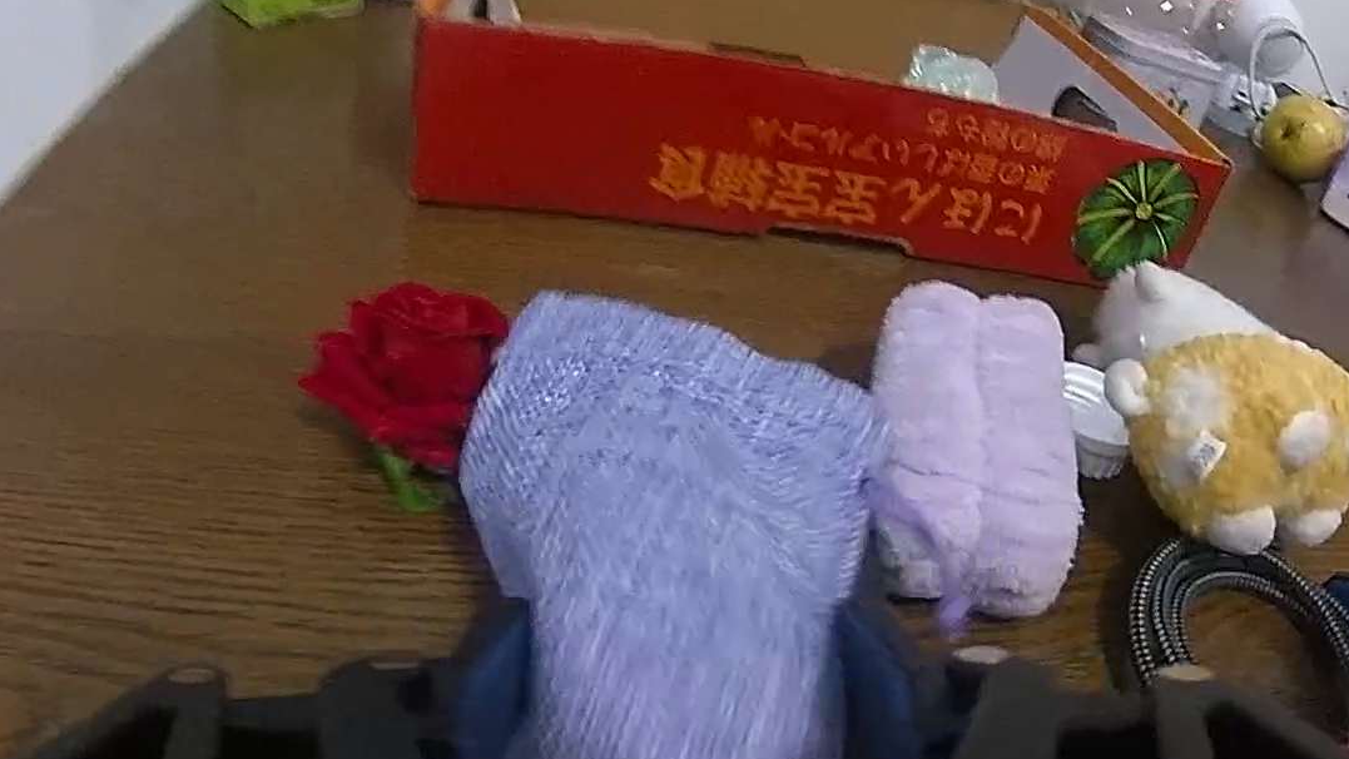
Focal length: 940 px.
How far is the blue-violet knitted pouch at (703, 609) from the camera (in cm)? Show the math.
Physical size ≈ 5.5 cm
Edge pixels: (498, 587), (833, 623)
Size in pixels = √((833 − 498)² + (623 − 587)²) = 337 px
Depth = focal length × physical size ÷ size in pixels = 940 × 5.5 ÷ 337 = 15.3 cm
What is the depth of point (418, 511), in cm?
21.6
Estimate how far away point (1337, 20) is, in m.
0.700
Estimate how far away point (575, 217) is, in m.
0.339
